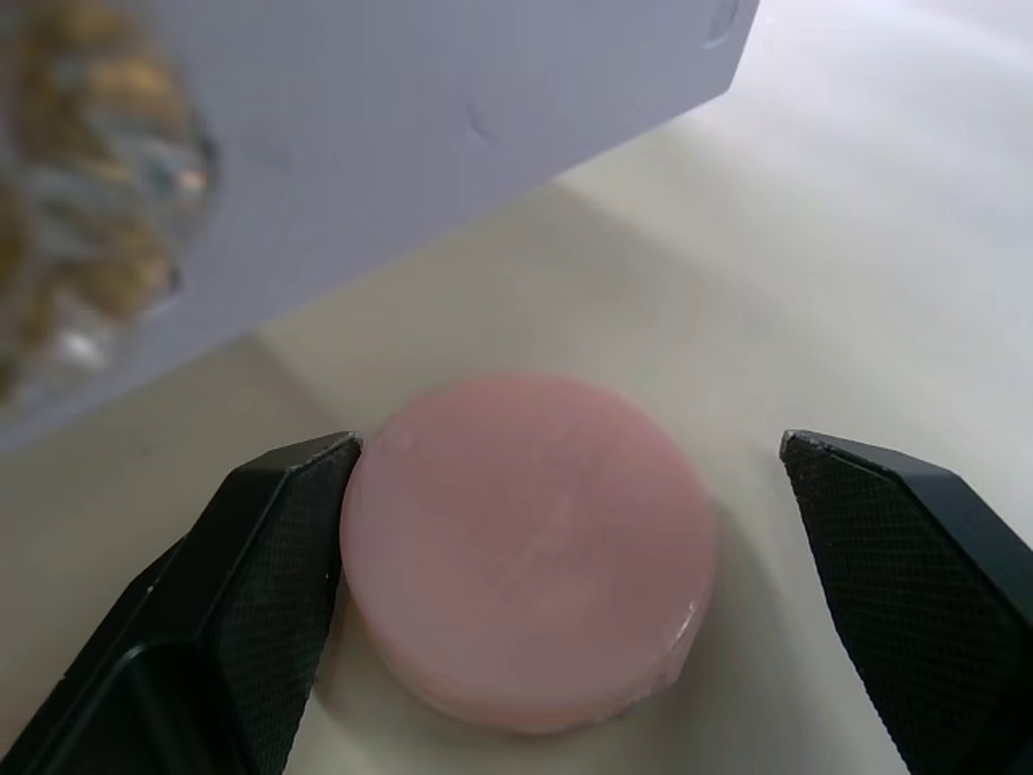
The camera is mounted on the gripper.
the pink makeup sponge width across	5 cm.
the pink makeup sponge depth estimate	9 cm.
